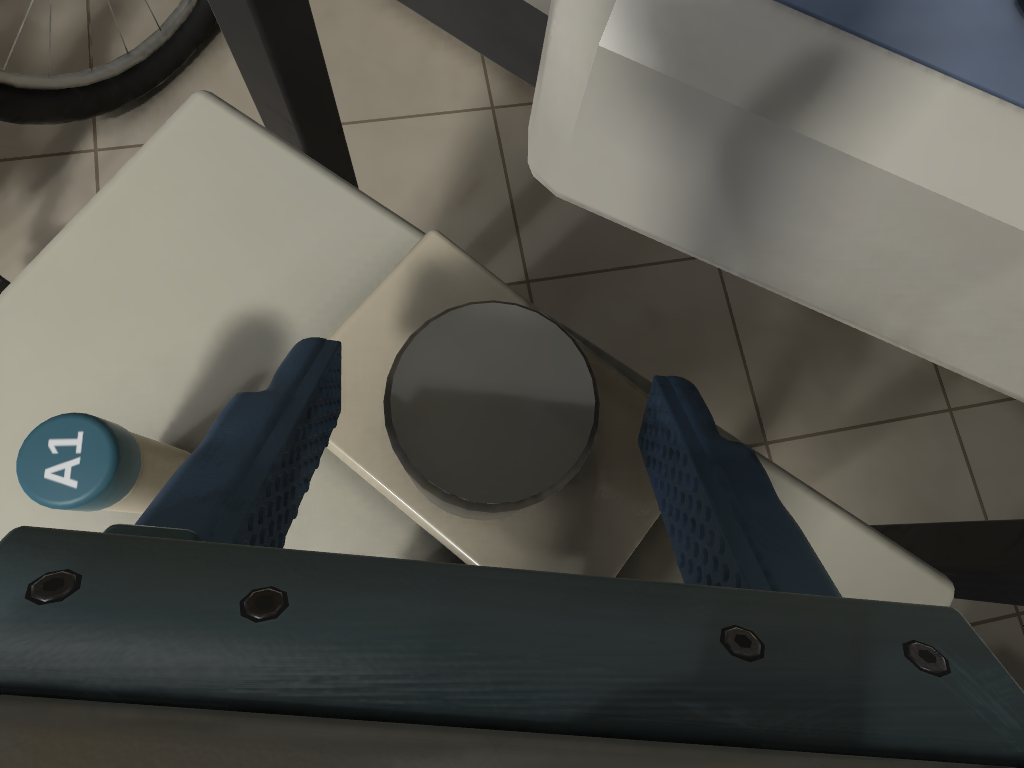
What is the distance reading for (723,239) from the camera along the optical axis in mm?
94

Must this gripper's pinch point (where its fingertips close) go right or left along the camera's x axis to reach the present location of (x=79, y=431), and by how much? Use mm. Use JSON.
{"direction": "left", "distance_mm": 101}

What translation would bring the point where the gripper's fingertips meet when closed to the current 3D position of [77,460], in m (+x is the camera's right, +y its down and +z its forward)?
(-0.100, 0.016, -0.005)

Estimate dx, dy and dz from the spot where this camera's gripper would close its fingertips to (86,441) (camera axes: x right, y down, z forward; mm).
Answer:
(-99, 12, -4)

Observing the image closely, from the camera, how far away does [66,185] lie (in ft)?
3.045

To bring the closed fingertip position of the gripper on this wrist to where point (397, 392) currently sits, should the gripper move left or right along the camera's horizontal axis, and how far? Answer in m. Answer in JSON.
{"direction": "left", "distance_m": 0.022}

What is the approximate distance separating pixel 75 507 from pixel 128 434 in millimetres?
22

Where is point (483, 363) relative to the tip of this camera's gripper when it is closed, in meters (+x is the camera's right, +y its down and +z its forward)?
(-0.003, -0.007, -0.006)

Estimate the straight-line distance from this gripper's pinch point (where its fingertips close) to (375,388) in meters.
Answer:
0.062

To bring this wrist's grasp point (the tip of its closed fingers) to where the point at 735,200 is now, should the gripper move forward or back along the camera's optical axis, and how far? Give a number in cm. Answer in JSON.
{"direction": "back", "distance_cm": 7.9}

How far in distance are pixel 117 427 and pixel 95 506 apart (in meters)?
0.020

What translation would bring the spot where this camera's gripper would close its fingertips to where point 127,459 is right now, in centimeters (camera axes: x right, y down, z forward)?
(-9.2, 1.7, 0.1)

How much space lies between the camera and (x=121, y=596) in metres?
0.066

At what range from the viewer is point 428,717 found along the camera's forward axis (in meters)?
0.060

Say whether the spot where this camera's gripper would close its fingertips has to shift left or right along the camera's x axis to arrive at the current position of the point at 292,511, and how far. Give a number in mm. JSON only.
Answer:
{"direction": "left", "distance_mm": 38}

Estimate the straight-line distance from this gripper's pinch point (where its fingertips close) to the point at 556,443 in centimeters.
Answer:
2.1

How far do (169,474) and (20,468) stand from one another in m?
0.039

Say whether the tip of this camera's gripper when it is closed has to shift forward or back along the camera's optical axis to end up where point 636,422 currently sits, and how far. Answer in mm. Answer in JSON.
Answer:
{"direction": "forward", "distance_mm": 53}

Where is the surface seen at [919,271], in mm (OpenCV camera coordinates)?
(51, -14, 83)

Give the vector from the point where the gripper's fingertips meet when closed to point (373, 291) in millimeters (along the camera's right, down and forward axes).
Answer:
(-42, -33, 56)
